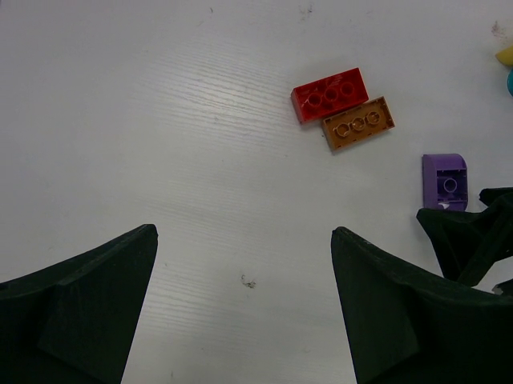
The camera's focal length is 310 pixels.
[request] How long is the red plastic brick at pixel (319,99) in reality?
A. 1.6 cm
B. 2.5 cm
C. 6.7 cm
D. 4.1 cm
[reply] C
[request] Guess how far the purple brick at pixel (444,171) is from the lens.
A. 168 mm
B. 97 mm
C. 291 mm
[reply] C
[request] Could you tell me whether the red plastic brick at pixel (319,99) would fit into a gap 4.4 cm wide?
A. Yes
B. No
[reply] A
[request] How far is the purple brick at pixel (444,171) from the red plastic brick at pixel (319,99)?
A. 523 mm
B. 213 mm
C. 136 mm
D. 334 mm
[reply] C
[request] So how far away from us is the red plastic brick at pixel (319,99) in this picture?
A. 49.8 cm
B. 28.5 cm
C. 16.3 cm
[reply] B
